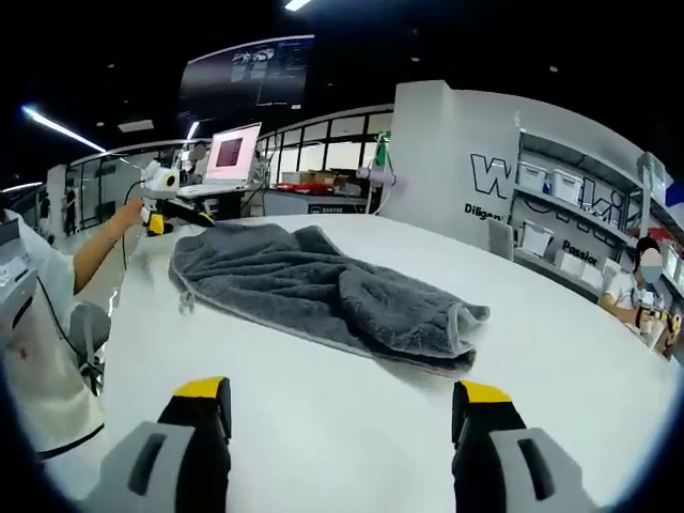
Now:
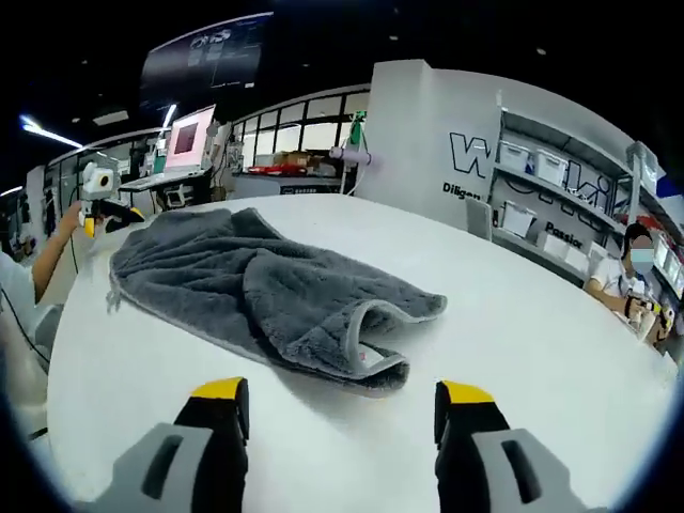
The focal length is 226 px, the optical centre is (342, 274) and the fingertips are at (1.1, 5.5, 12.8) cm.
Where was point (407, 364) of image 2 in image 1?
[475, 352]
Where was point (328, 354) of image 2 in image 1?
[437, 340]
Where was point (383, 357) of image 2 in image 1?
[461, 345]
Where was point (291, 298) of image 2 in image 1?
[378, 306]
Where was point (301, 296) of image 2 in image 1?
[384, 305]
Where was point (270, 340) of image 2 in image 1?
[376, 336]
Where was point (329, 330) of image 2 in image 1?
[436, 323]
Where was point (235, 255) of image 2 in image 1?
[313, 268]
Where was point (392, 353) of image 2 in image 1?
[466, 343]
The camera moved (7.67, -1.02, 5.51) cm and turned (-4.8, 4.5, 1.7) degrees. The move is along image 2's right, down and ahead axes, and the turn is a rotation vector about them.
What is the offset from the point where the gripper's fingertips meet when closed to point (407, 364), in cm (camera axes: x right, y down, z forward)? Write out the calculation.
Match in image 1: (475, 352)
Lens distortion: too large to triangulate
Depth by eye ~ 16.5 cm
Right of the camera ~ 5.2 cm
Down from the camera ~ 7.2 cm
From the fingertips = (right, down, depth) - fingertips = (5.2, 7.2, 16.5) - (1.1, 5.5, 12.8) = (4.1, 1.7, 3.7) cm
Is that point where the fingertips would close? no
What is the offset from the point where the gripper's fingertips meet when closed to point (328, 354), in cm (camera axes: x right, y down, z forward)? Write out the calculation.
Match in image 1: (437, 340)
Lens distortion: too large to triangulate
Depth by eye ~ 13.4 cm
Right of the camera ~ -0.9 cm
Down from the camera ~ 4.9 cm
From the fingertips = (right, down, depth) - fingertips = (-0.9, 4.9, 13.4) - (1.1, 5.5, 12.8) = (-2.0, -0.6, 0.6) cm
Is that point where the fingertips would close? maybe
